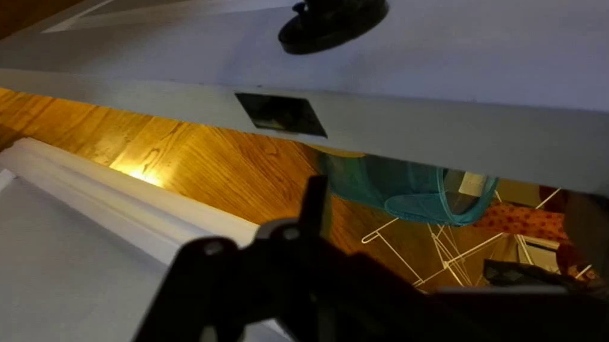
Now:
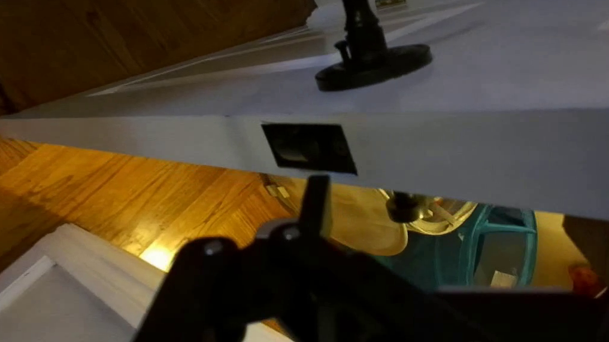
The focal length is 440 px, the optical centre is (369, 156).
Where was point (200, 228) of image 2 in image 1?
[168, 139]
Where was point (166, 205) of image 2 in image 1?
[128, 117]
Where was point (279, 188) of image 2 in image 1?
hidden
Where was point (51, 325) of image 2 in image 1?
[20, 231]
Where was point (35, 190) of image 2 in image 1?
out of view
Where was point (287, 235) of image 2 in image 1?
on the gripper
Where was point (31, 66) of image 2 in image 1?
out of view
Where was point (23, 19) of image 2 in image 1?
out of view
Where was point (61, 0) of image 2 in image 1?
out of view
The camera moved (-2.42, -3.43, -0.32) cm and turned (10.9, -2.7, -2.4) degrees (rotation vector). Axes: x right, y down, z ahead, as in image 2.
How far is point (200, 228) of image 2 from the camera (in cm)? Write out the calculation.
Match in image 1: (168, 139)
Lens distortion: small
Without the rotation = (168, 139) rotated by (-10.9, 2.7, 2.4) degrees = (190, 215)
Parallax in y = 215 - 228 = -13 px
Pixels from centre = 215 - 156 = 59 px
Depth = (focal length · move down - pixels from centre · move ahead) / parallax = (440 · (-3.43) - 59 · (-0.32)) / (-13) = (-1509.2 - (-18.88)) / (-13) = -1490.32 / (-13) = 114.6 cm
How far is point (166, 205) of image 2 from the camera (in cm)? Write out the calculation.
Match in image 1: (128, 117)
Lens distortion: small
Without the rotation = (128, 117) rotated by (-10.9, 2.7, 2.4) degrees = (155, 191)
Parallax in y = 191 - 205 = -14 px
Pixels from centre = 191 - 156 = 35 px
Depth = (focal length · move down - pixels from centre · move ahead) / parallax = (440 · (-3.43) - 35 · (-0.32)) / (-14) = (-1509.2 - (-11.2)) / (-14) = -1498 / (-14) = 107.0 cm
